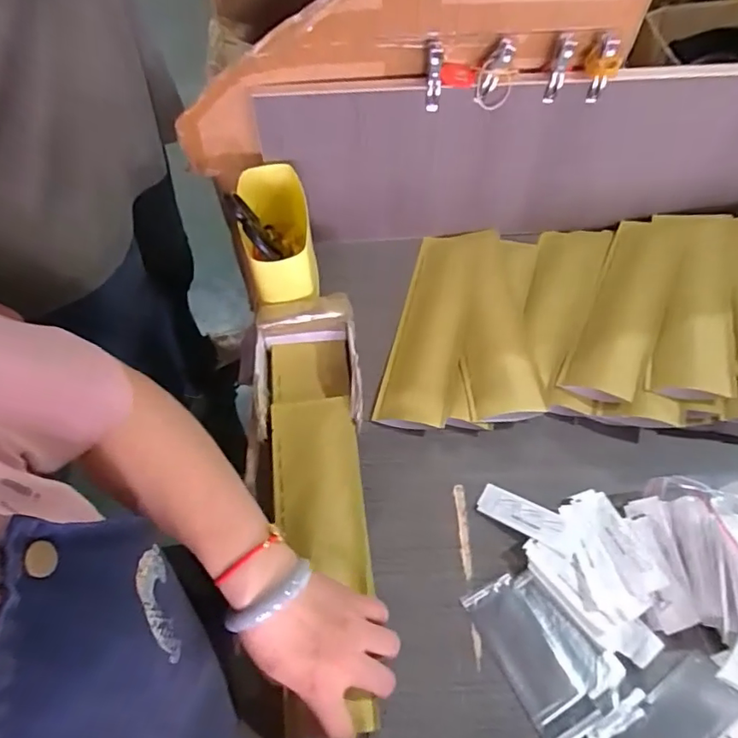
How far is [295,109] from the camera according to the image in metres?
0.550

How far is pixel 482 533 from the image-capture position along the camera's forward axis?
482 millimetres

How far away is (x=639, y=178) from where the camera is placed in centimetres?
60.5

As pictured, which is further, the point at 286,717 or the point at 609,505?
the point at 609,505

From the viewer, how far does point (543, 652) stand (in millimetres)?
426

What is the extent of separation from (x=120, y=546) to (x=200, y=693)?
10.9 cm

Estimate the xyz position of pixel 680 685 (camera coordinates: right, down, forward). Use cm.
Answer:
(24.5, 24.9, 41.0)

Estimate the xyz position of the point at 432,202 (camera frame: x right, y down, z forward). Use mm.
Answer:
(76, -199, 626)

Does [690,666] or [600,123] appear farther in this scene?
[600,123]

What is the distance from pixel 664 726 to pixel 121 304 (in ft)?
2.141

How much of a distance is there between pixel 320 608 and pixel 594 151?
540 millimetres

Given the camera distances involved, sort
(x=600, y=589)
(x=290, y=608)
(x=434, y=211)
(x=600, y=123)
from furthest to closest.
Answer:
1. (x=434, y=211)
2. (x=600, y=123)
3. (x=600, y=589)
4. (x=290, y=608)

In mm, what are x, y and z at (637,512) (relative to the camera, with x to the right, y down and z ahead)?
(245, 131, 476)

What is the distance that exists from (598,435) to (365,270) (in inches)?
13.72

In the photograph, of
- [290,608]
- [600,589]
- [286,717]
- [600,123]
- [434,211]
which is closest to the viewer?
[290,608]

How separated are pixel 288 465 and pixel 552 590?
10.19 inches

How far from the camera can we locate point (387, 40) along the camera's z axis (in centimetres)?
51.2

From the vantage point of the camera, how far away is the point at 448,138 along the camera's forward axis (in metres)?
0.562

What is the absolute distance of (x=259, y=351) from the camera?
0.536 metres

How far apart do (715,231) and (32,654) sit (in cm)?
73.3

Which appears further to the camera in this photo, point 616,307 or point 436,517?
point 616,307

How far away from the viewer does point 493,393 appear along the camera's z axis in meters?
0.529

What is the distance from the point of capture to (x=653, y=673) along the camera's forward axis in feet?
1.380
